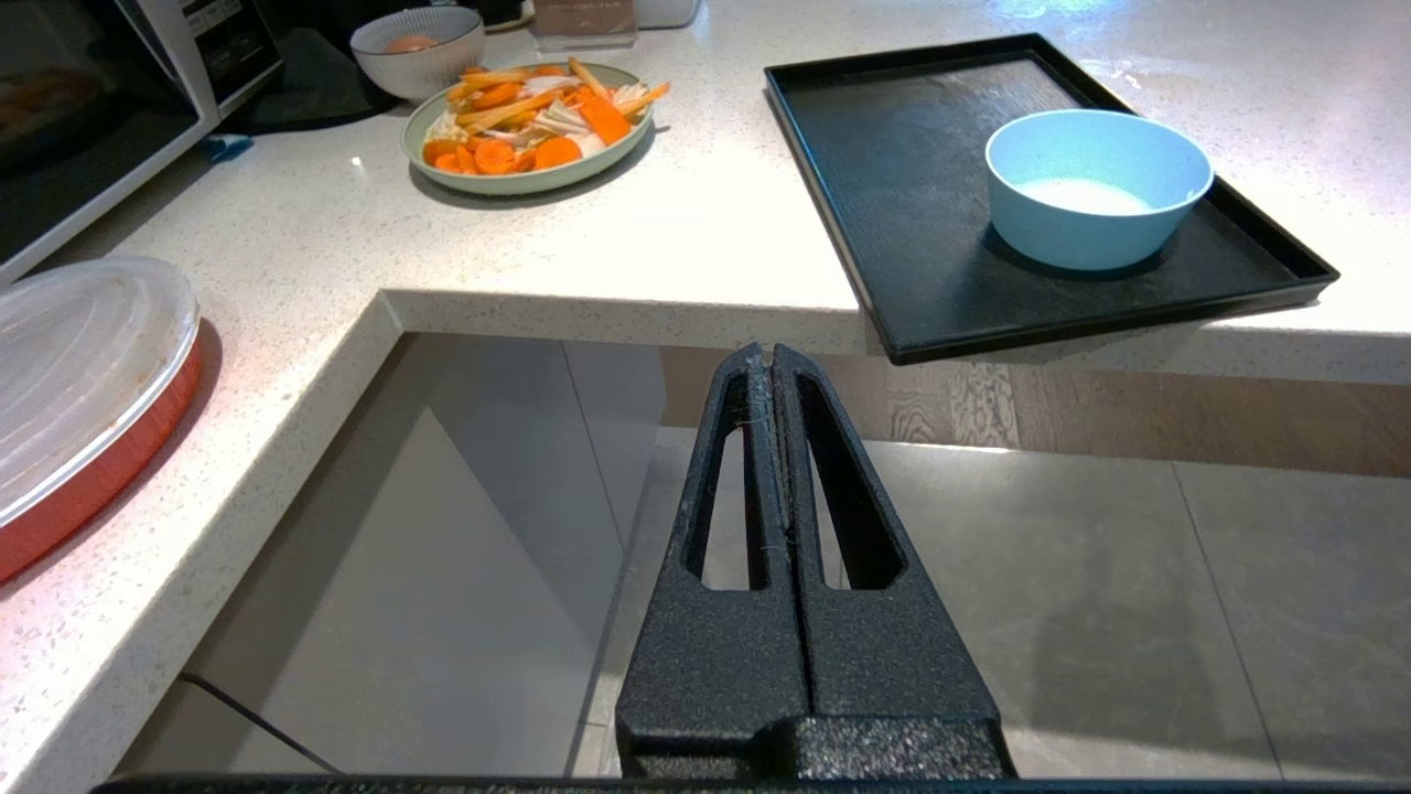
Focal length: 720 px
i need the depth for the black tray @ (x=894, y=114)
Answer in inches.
22.1 in
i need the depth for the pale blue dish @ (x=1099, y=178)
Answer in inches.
17.9 in
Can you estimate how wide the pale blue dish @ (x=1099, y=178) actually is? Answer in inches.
4.6 in
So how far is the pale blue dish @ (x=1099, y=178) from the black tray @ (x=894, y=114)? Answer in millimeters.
170 mm
